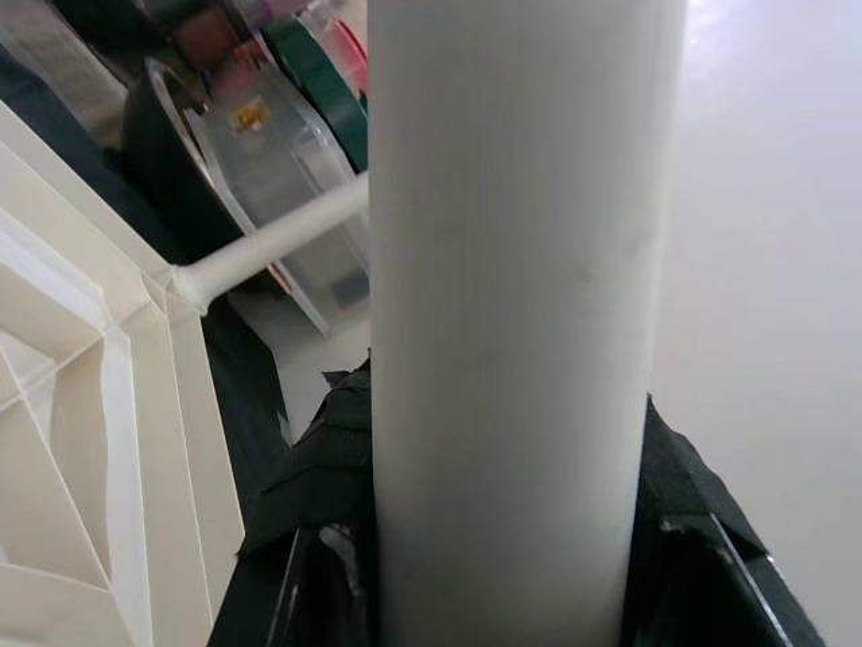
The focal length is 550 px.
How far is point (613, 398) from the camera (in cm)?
5.8
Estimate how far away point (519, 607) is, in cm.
5.7
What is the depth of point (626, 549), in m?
0.062
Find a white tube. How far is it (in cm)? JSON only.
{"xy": [521, 113], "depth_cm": 5.5}
